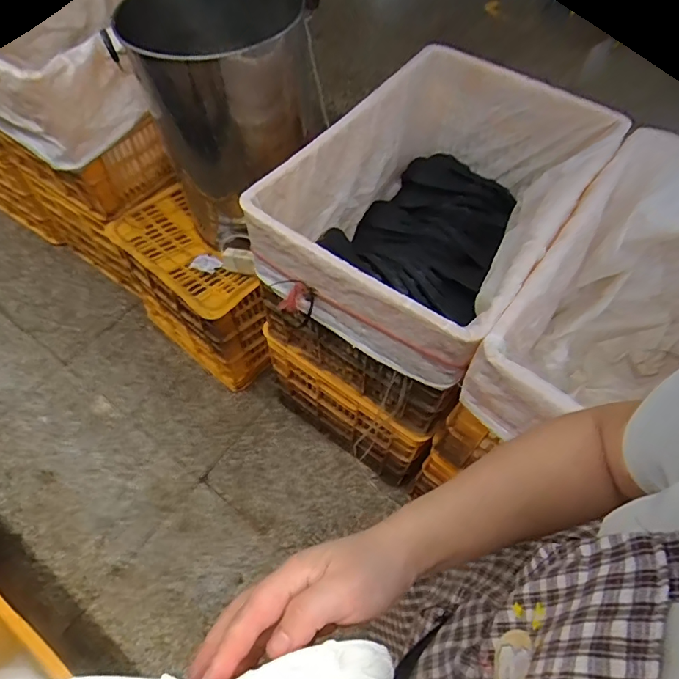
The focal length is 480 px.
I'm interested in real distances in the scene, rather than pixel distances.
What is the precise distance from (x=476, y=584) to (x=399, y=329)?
389 millimetres

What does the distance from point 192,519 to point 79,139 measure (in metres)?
0.996

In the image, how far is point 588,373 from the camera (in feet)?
3.435

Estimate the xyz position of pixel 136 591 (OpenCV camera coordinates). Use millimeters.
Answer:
(-507, 628, 1194)

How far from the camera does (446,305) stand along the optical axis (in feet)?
3.083

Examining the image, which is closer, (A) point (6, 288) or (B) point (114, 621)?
(B) point (114, 621)

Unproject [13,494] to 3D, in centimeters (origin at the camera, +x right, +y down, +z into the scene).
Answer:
(-90.1, 42.9, 132.4)

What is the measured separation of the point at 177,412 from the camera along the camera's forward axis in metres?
1.430

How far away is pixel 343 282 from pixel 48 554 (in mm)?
1120

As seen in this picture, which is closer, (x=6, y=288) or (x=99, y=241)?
(x=99, y=241)

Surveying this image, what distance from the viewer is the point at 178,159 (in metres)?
1.151

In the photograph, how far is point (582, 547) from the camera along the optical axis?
266mm

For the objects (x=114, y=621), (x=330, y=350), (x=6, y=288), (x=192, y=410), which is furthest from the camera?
(x=6, y=288)

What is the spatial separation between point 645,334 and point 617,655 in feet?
3.316

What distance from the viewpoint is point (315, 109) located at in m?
1.223

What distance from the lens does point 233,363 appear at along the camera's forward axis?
4.606ft

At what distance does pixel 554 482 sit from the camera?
336 mm

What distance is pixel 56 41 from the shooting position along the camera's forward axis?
137.6cm

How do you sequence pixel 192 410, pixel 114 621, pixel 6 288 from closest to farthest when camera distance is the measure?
pixel 114 621, pixel 192 410, pixel 6 288

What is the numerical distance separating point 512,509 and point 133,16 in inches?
51.04

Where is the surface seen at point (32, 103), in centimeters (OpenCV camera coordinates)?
(-70.1, -54.0, 109.4)

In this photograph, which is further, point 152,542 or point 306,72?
point 152,542

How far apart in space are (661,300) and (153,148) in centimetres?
133.7
